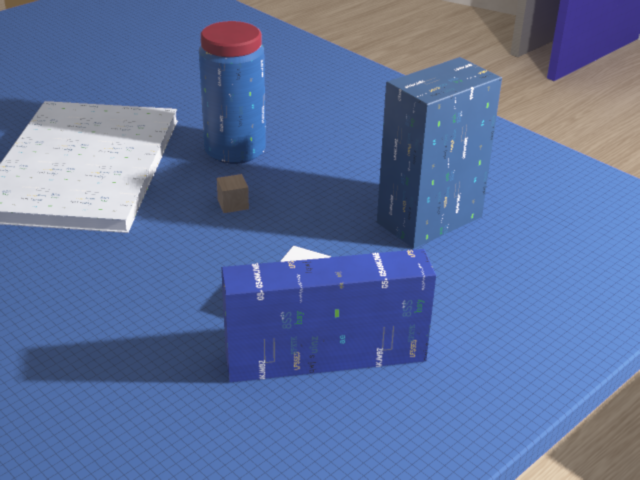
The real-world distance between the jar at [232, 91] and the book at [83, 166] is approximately 182 mm.
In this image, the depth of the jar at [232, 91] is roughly 1005 mm.
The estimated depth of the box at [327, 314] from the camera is 754 mm.
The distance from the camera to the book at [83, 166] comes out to 1022 mm.
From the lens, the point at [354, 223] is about 972 mm away.
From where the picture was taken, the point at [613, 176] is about 1059 mm away.
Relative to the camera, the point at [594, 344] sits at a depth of 827 mm.
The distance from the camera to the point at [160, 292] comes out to 874 mm.
